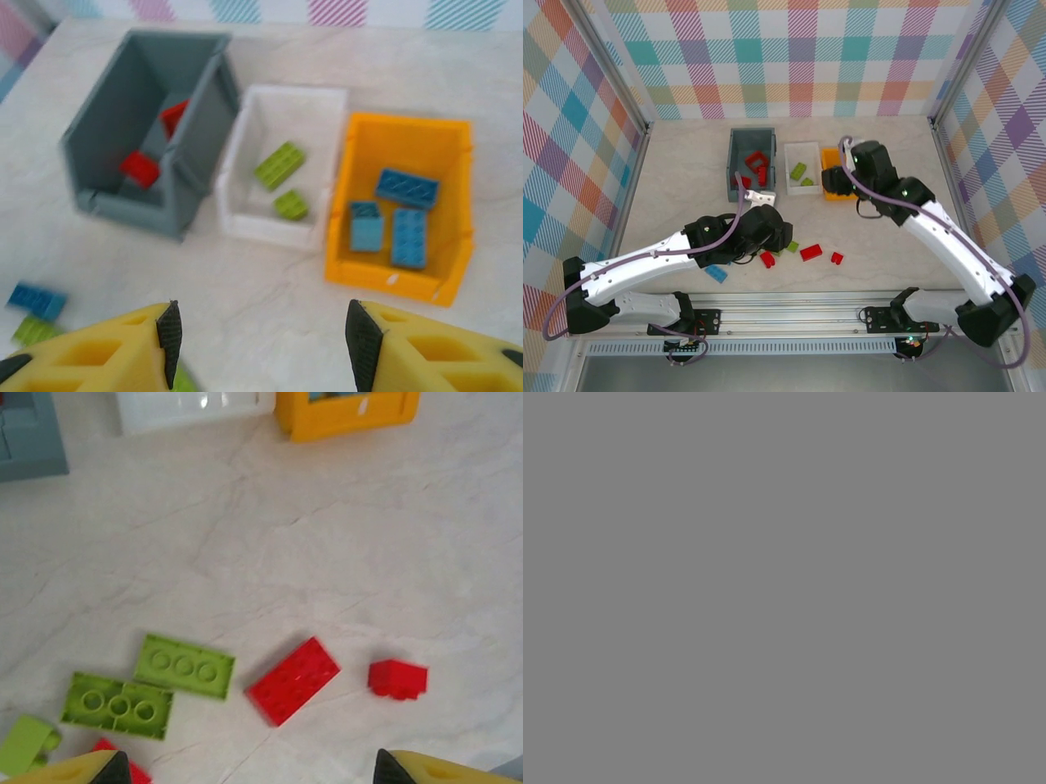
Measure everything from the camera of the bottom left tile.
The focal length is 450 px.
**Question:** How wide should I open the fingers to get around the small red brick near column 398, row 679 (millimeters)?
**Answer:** 42mm.

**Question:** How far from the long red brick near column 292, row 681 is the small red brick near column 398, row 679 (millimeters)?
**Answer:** 76mm.

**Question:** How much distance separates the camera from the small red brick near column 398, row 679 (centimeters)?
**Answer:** 31.6cm.

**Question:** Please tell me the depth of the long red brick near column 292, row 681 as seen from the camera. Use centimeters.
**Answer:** 30.8cm.

